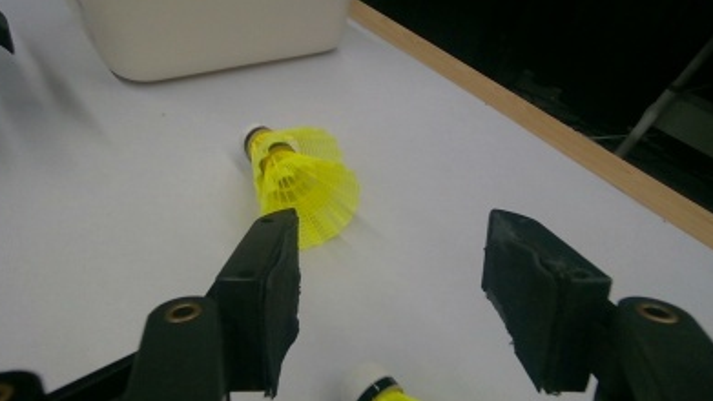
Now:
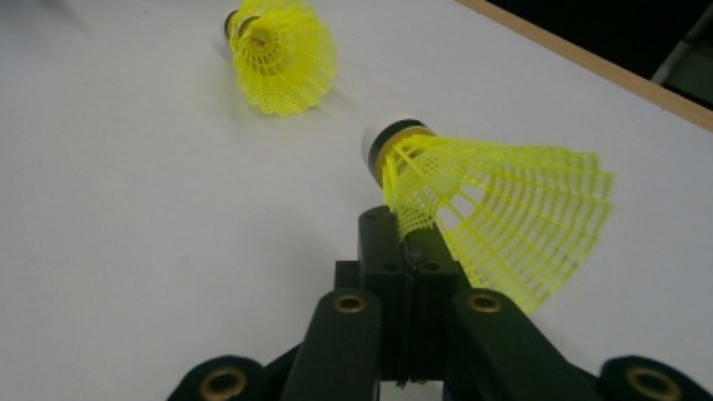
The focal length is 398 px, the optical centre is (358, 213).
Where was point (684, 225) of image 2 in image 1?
hidden
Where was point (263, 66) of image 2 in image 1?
[283, 191]
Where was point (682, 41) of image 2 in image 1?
[668, 89]
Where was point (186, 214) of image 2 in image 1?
hidden
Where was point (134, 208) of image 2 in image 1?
hidden
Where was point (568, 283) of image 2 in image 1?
out of view
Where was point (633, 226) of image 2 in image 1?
hidden
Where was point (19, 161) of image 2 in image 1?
[41, 319]
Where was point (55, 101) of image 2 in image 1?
[76, 236]
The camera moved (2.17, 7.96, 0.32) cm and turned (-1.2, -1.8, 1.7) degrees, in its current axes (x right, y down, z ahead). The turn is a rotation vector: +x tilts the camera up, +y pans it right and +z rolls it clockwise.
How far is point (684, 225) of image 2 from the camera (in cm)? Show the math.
In image 1: hidden, so can't triangulate
Depth by eye ≈ 23.9 cm
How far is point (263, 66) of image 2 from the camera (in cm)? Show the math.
In image 1: (283, 191)
Lens distortion: small
Corrected for the turn = (283, 191) rotated by (1.2, 1.8, -1.7) degrees = (295, 185)
Disparity in y = 185 - 66 = 119 px
Pixels from centre = 185 - 213 = -28 px
Depth = (focal length × move down - pixels from centre × move ahead) / disparity = (398 × 7.96 - (-28) × 0.32) / 119 = (3168.08 - (-8.96)) / 119 = 3177.04 / 119 = 26.7 cm
